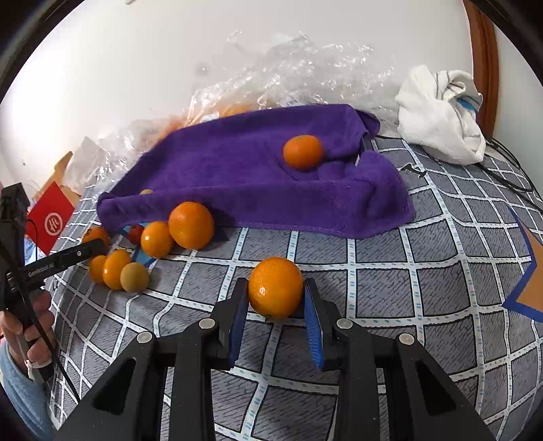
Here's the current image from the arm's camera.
Compare pixel x=428, y=192 with pixel x=370, y=109: which one is closer to the camera?
Pixel x=428, y=192
Is it the case that pixel x=310, y=256 is closer to the camera than pixel x=413, y=81? Return a boolean.
True
Tell me if pixel x=125, y=310 is nearer to the camera than 300 millimeters. Return a boolean.
True
pixel x=132, y=270 vs pixel x=436, y=317, which is further away
Pixel x=132, y=270
dist pixel x=370, y=109 to pixel x=125, y=310, in millimeters?
441 millimeters
